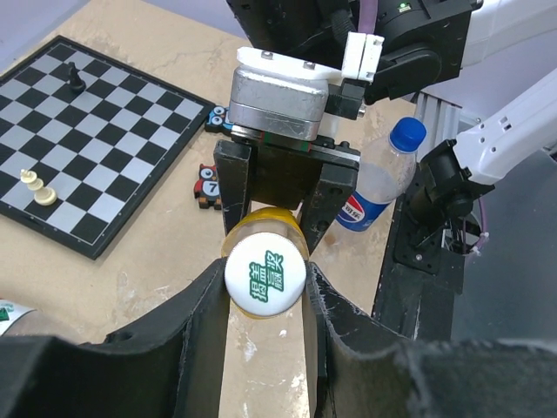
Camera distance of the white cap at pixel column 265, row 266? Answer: About 12.0 centimeters from the camera.
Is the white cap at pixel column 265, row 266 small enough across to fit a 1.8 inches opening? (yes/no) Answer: Yes.
